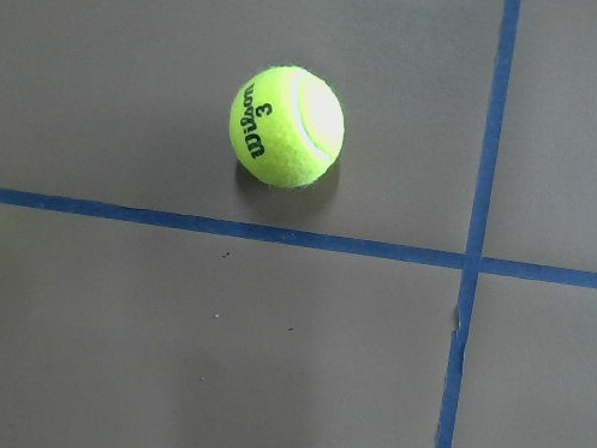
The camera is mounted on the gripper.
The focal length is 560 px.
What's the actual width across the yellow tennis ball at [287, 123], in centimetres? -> 6.4 centimetres
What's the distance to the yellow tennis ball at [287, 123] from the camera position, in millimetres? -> 297 millimetres
